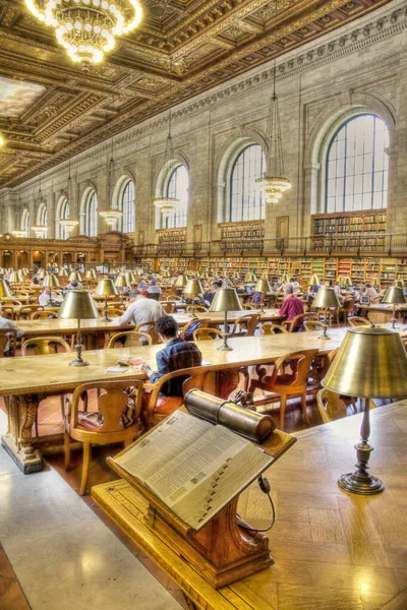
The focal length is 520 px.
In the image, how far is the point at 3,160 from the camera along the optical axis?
98.7ft

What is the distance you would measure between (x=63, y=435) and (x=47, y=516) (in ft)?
3.55

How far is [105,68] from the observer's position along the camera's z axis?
1677 cm

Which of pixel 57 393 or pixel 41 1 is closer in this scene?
pixel 57 393

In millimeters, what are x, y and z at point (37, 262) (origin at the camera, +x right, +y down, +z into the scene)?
(-8677, -2202, 27016)

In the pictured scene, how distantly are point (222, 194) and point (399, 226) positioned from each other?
874 centimetres

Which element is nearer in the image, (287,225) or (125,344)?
(125,344)

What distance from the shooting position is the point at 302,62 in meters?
17.3

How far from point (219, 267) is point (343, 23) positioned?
9.79 m

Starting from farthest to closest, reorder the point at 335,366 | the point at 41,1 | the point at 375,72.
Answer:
the point at 375,72
the point at 41,1
the point at 335,366

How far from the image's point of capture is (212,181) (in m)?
21.7

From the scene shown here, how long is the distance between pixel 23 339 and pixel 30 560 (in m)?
4.55

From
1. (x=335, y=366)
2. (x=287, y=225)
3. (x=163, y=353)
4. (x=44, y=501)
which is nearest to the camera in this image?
(x=335, y=366)

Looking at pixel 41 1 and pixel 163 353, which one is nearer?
pixel 163 353

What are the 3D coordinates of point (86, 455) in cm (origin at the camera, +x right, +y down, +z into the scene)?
(-79, 102, 350)

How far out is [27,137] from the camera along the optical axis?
24844 millimetres

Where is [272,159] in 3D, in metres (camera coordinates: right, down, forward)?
(2.47, -5.25, 18.64)

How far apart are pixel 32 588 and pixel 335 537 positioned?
165cm

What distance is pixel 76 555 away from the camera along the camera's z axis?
2705 millimetres

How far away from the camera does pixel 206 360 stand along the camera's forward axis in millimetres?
4551

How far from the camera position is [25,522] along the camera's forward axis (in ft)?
9.94

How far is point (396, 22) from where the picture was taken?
1440 centimetres

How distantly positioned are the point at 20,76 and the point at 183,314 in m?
12.4
